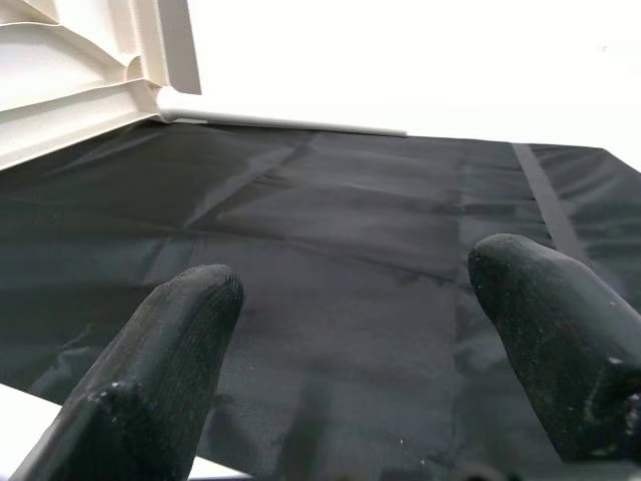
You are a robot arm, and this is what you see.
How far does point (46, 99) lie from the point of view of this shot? 44.5cm
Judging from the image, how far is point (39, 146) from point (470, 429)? 50.2cm
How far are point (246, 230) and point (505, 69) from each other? 40.4cm
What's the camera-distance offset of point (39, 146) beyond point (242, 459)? 29.5cm
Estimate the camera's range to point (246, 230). 30.0cm
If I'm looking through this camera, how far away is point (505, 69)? 50.1cm
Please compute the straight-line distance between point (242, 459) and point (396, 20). 51.9cm
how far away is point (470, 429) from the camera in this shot 15.5cm
